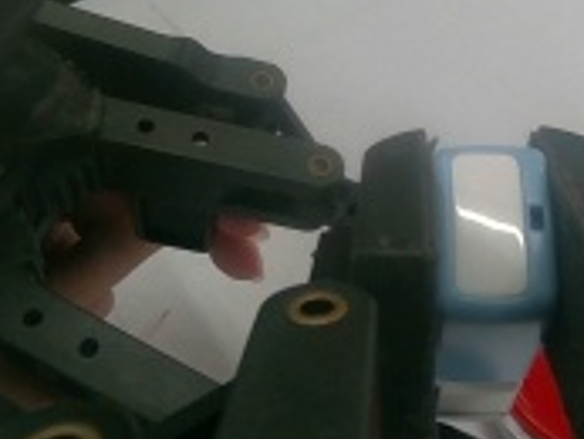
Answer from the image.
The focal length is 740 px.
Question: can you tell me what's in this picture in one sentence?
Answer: a dark jointed gripper is around a light blue object with a pale panel, with someone's fingers visible behind the gripper and a bit of red at the lower right.

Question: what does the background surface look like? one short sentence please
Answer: it's a plain, whitish surface.

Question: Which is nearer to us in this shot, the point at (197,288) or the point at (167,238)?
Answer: The point at (167,238).

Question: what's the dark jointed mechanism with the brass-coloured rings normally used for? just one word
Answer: grasping

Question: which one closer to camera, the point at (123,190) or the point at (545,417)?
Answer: The point at (123,190).

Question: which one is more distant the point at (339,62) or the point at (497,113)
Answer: The point at (339,62).

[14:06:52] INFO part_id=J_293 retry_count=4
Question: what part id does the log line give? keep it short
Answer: the part id is J_293.

